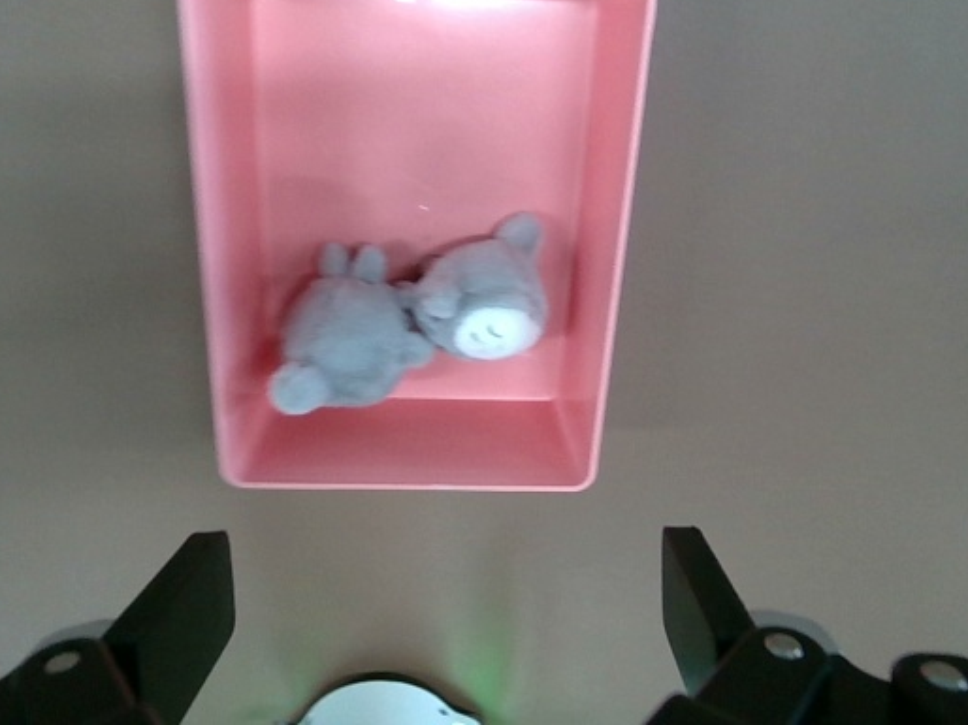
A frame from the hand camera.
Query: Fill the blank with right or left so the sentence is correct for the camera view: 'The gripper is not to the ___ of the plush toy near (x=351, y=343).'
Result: left
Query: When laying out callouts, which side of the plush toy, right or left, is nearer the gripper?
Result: right
